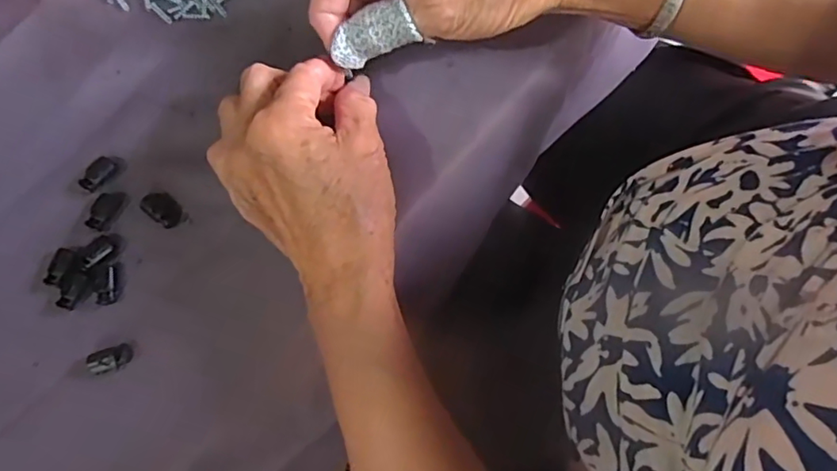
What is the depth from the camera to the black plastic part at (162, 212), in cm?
30.9
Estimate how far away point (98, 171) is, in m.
0.31
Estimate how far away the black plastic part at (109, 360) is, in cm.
29.4
